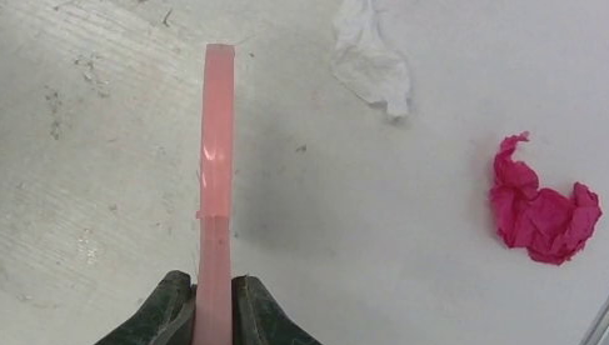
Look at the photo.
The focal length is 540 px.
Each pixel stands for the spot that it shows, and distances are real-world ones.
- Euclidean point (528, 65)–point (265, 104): 16.0 cm
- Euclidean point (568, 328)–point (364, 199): 15.9 cm
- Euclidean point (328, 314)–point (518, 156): 15.2 cm
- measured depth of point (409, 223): 35.0 cm
